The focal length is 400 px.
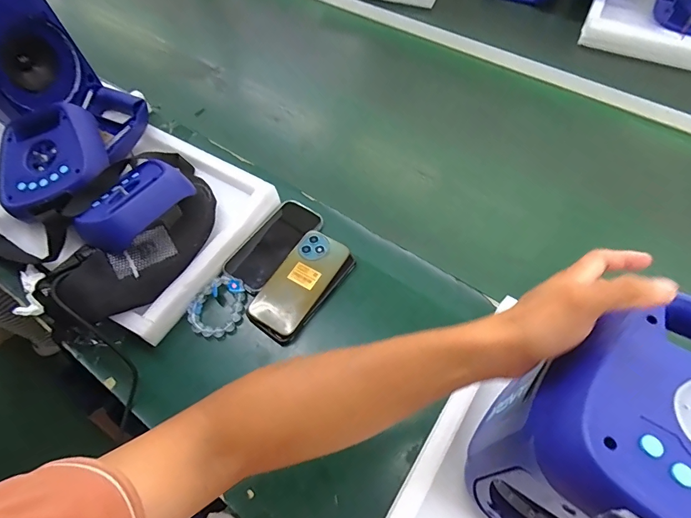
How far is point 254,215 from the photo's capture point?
596 mm

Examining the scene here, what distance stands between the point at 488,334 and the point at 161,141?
2.059ft

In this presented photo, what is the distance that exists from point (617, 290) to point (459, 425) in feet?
0.818

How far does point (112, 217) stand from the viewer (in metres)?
0.509

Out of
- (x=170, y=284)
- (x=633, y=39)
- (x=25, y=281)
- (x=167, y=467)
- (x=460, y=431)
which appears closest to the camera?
(x=167, y=467)

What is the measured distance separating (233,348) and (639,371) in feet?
1.476

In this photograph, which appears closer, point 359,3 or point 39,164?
point 39,164

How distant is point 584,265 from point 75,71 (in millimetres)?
868

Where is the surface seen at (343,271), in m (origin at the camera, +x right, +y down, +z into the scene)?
(-0.003, 0.018, 0.575)

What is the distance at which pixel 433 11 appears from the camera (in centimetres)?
100.4

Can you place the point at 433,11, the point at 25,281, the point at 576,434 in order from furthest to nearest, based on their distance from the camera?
1. the point at 433,11
2. the point at 25,281
3. the point at 576,434

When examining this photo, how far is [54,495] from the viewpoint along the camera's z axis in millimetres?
229

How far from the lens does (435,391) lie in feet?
0.981

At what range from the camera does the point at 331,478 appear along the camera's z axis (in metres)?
0.452

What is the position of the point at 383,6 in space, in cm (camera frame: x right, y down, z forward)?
(9.6, -63.2, 99.0)

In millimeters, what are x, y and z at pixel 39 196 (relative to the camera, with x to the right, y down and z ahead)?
(-452, -92, 584)

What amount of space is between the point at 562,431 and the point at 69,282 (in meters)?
0.558

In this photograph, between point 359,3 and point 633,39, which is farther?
point 359,3

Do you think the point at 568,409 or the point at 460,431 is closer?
the point at 568,409

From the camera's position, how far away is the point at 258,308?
21.45 inches

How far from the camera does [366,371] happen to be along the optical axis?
0.963ft

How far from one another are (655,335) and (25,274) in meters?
0.750

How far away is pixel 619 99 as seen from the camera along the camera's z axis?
0.801 meters
